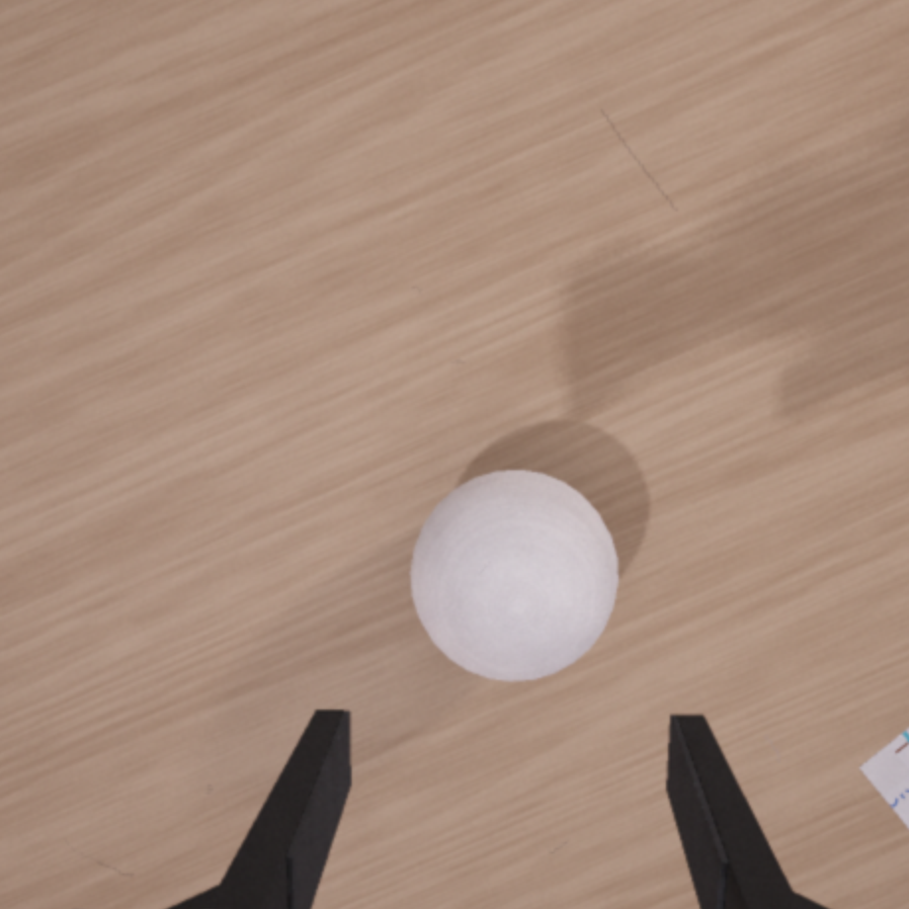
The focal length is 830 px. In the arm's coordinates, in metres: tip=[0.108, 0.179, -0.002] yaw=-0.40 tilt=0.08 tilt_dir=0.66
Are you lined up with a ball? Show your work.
Ball: at (514, 576)
Where the gripper would land: (500, 597)
Gap right in the picture: about 0.004 m
Gap up in the picture: about 0.006 m
Picture right, in the arm's axes = (cos(yaw), sin(yaw)) = (cos(-0.40), sin(-0.40)) = (0.921, -0.389)
Picture up, in the arm's axes = (-sin(yaw), cos(yaw)) = (0.389, 0.921)
Move = gap right * picture right + gap up * picture up = 0.004 * (0.921, -0.389) + 0.006 * (0.389, 0.921) = (0.006, 0.004) m
Goal = tip + move = (0.108, 0.179) + (0.006, 0.004) = (0.114, 0.183) m
Distance to move = sqrt(0.006^2 + 0.004^2) = 0.007 m
Lined up (within 0.02 m)? 0.007 < 0.02, so yes
